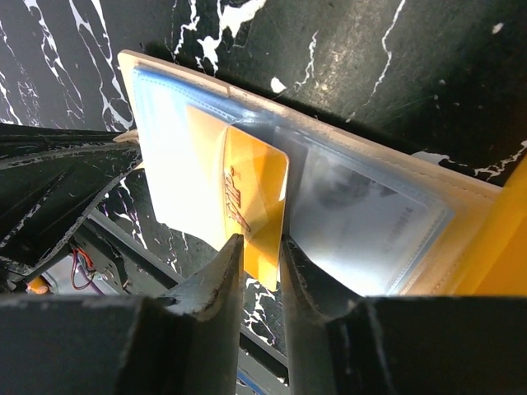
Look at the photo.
So how far away from us is the orange-yellow card @ (255, 189) in this picture (centimetres)? Roughly is fine.
Maybe 13 centimetres.
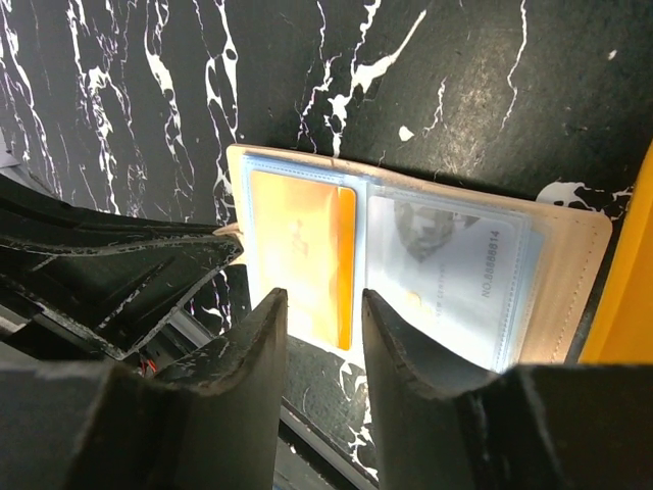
So how far away from us is the silvery-grey card @ (449, 276) in this picture (centimetres)? Roughly is fine.
Maybe 15 centimetres.
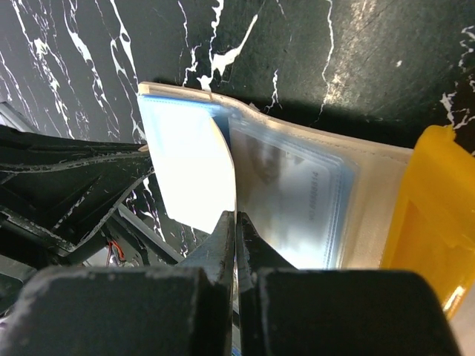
So how far away from us is the card holder @ (371, 208) in this picture (centimetres)? Roughly is fine.
Maybe 11 centimetres.
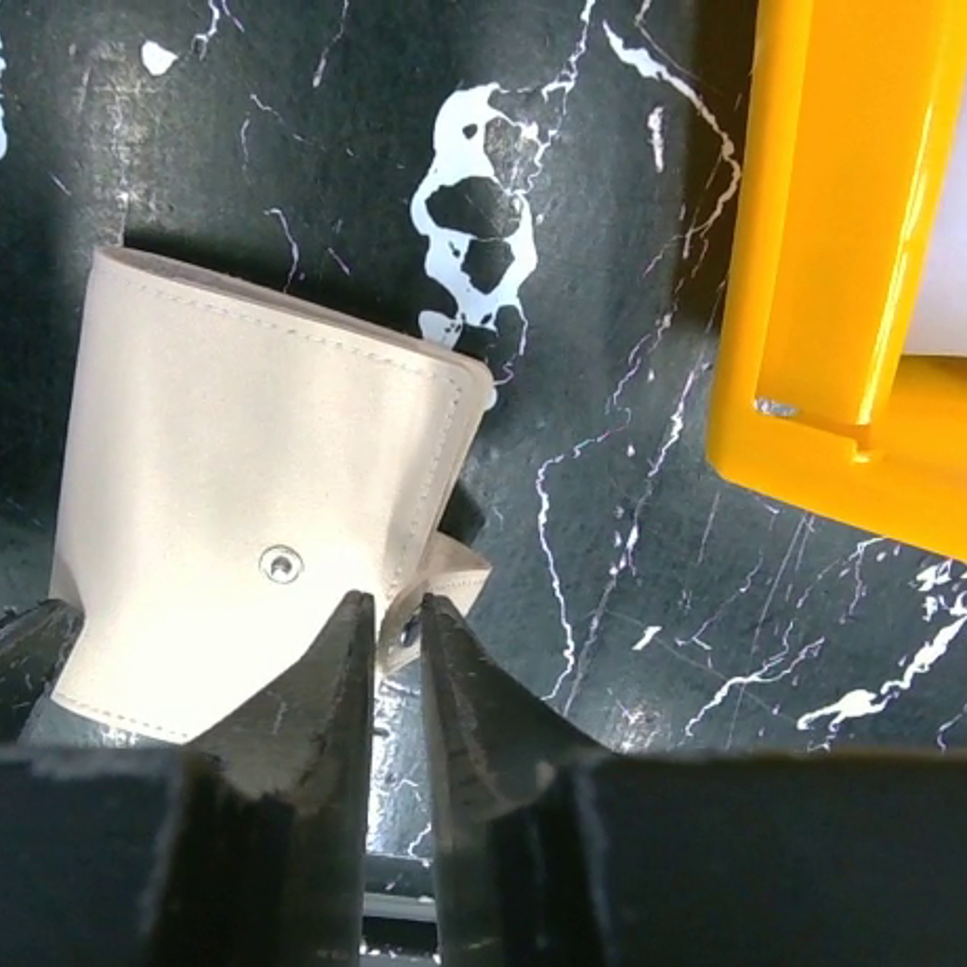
So how far away from us is the card holder @ (236, 528) in this picture (centimetres)? Roughly is fine.
Maybe 16 centimetres.
